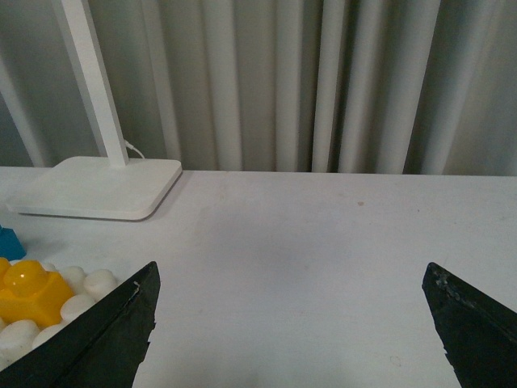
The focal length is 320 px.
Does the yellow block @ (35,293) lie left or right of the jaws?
left
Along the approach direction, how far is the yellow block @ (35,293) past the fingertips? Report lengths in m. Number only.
0.099
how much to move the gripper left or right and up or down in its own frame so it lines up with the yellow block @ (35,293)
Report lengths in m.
left: 0.180 / down: 0.116
